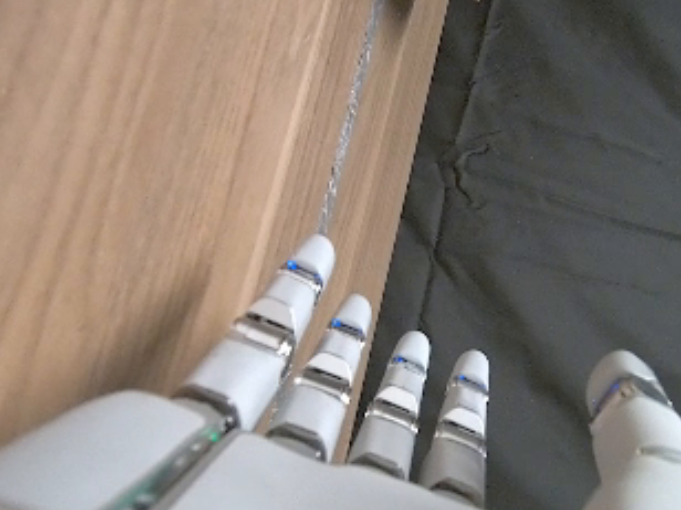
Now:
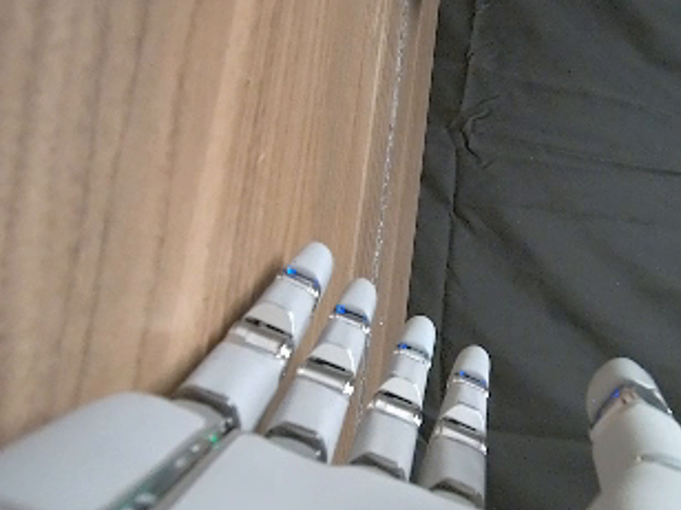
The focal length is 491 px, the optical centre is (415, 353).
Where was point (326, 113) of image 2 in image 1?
[143, 174]
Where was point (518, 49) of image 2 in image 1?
[527, 82]
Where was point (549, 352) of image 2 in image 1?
[526, 430]
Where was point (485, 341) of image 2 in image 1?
hidden
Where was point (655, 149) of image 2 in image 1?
[669, 210]
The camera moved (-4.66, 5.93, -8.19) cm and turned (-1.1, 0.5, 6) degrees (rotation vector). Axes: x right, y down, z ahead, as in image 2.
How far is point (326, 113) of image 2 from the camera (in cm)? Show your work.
In image 1: (143, 174)
Lens distortion: small, but non-square pixels can throw off triangulation
Depth by eye ≈ 22.8 cm
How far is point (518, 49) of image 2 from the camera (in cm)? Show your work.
In image 1: (527, 82)
Lens distortion: small, but non-square pixels can throw off triangulation
Depth by eye ≈ 74.0 cm
